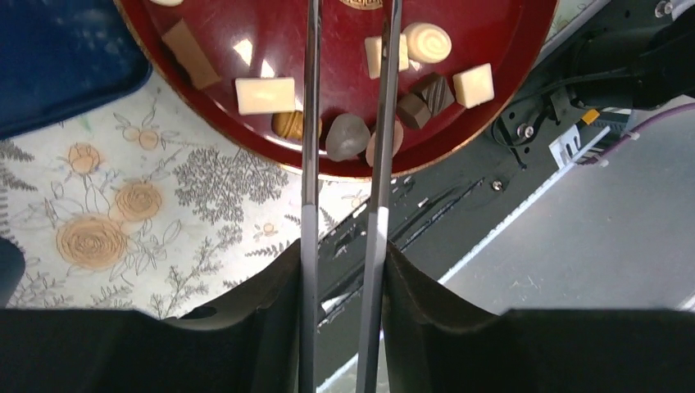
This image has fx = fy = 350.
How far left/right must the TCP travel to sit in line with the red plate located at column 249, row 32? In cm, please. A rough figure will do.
My estimate is 6 cm left.
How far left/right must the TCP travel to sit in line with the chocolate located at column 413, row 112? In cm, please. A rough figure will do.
My estimate is 5 cm right.
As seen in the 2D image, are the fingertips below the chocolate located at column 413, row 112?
Yes.
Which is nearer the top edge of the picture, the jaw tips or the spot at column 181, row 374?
The jaw tips are nearer the top of the picture than the spot at column 181, row 374.
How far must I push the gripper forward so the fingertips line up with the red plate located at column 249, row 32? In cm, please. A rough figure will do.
14 cm or so.
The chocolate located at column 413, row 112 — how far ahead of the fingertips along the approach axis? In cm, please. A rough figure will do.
The chocolate located at column 413, row 112 is 13 cm ahead.
